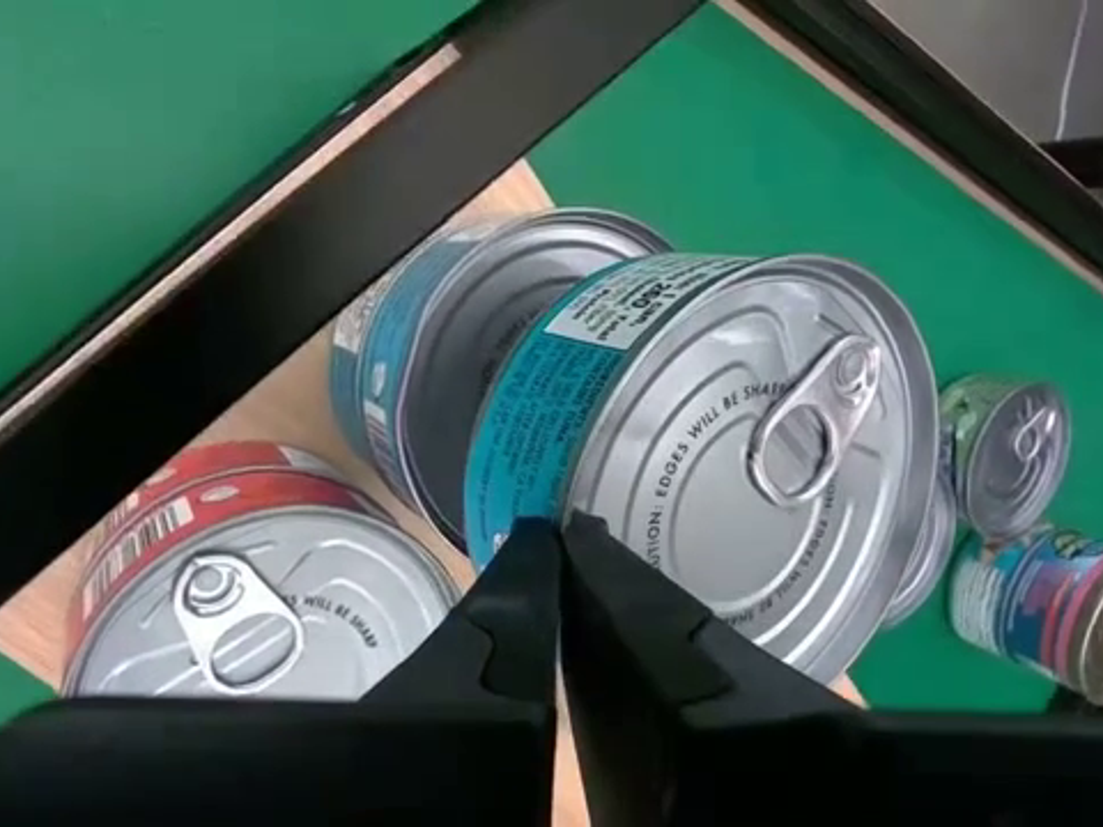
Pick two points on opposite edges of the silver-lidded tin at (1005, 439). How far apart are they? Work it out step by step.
True size ~ 8.7 cm
Edge pixels: (1005, 380), (1005, 536)
Apparent size = 536 - 380 = 156 px
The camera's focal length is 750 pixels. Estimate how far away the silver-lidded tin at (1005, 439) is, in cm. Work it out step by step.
Distance = focal length * true size / apparent size = 750 * 8.7 / 156 = 41.8 cm
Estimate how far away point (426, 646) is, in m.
0.067
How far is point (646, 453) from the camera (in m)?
0.117
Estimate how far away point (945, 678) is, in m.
0.457
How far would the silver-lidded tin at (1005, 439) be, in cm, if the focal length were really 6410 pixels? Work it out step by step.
Distance = focal length * true size / apparent size = 6410 * 8.7 / 156 = 357.5 cm
